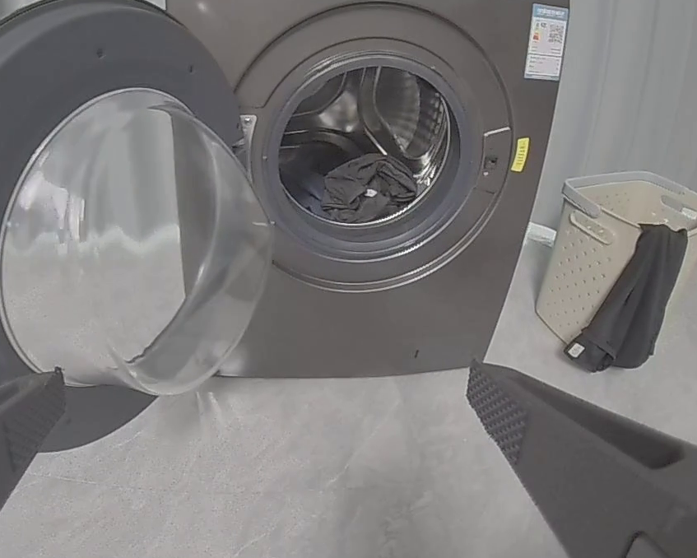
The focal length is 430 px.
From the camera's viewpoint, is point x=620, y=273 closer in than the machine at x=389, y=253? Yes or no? No.
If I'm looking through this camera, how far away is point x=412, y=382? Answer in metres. About 0.911 m.
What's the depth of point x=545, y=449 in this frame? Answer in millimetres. About 89 mm.
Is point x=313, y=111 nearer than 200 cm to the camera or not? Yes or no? Yes.
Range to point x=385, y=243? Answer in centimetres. About 71.5 cm.
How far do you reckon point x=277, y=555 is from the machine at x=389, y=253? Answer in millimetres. About 495 mm.
